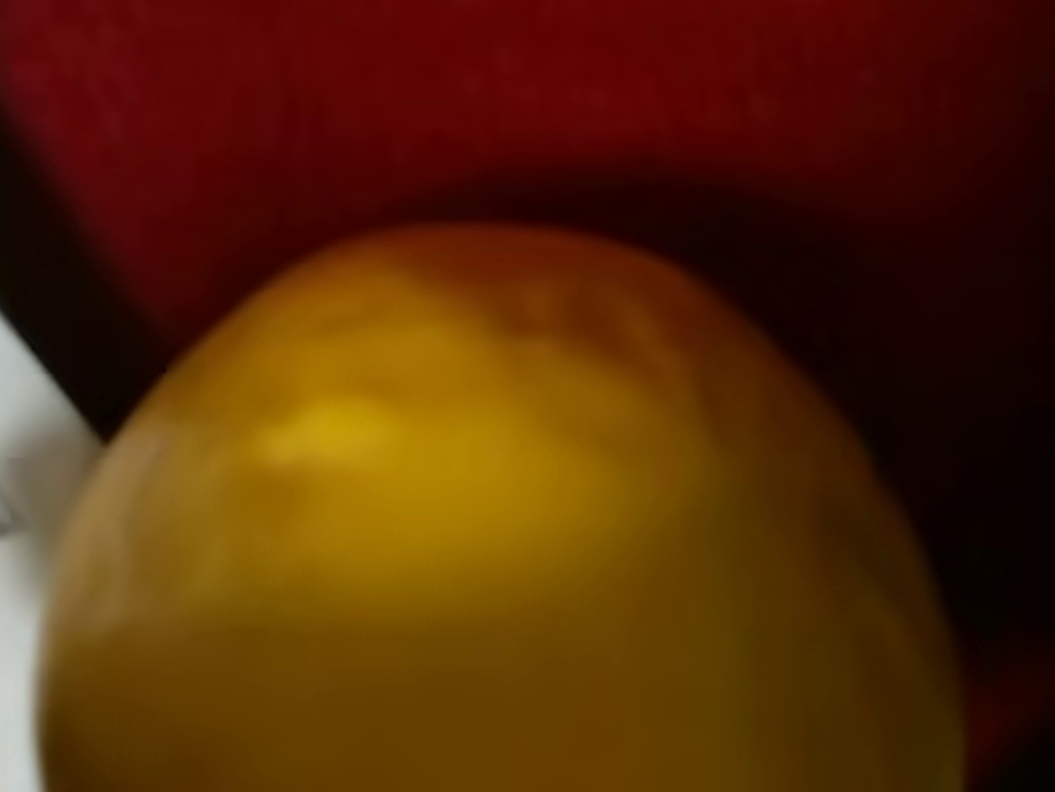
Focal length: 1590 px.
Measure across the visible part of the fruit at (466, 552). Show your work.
Actual size ≈ 6.4 cm
Edge pixels: (59, 552), (919, 552)
Apparent size = 919 - 59 = 860 px
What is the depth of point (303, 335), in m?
0.110
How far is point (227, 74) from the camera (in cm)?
13.2
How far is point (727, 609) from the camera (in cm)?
10.0
